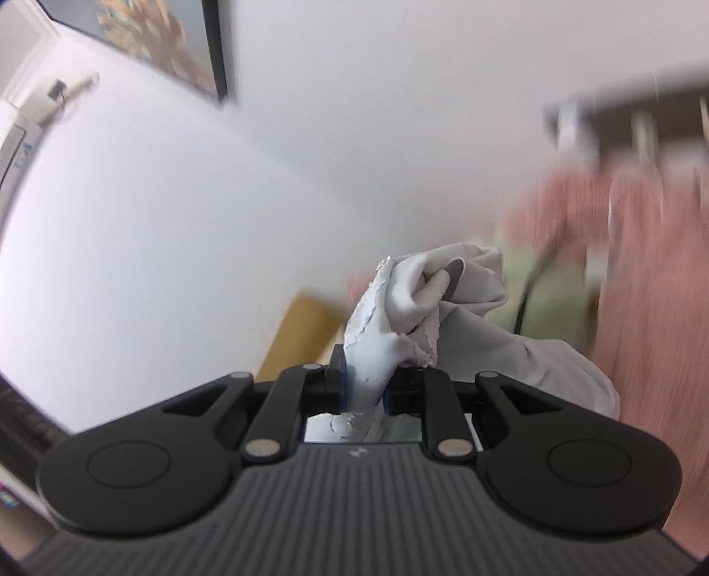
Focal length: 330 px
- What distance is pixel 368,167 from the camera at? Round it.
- It's about 78 centimetres away.
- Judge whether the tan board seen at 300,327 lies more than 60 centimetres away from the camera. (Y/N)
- Y.
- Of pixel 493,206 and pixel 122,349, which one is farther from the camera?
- Pixel 122,349, I'd say.
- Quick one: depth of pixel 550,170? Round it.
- 40 centimetres.
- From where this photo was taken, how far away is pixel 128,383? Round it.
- Estimated at 104 centimetres.
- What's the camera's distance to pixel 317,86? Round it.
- Roughly 54 centimetres from the viewpoint.
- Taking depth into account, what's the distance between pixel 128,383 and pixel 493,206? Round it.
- approx 140 centimetres
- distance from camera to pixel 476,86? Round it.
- It's 34 centimetres away.
